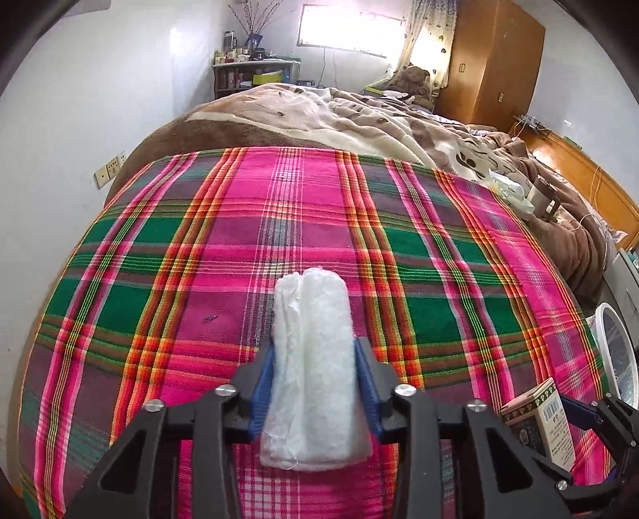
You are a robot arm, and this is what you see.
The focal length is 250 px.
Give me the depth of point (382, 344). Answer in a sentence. It's roughly 0.132m from the lens.
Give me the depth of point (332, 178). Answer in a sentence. It's roughly 0.240m from the lens.
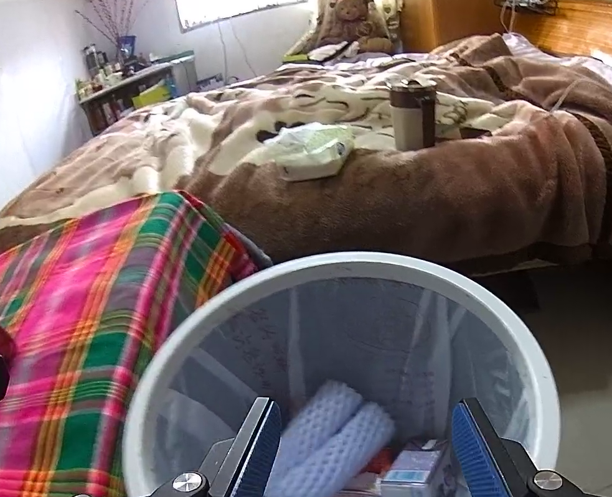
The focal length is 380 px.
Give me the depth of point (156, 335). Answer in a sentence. It's roughly 0.293m from the lens.
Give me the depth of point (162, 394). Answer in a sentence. It's roughly 0.216m from the lens.
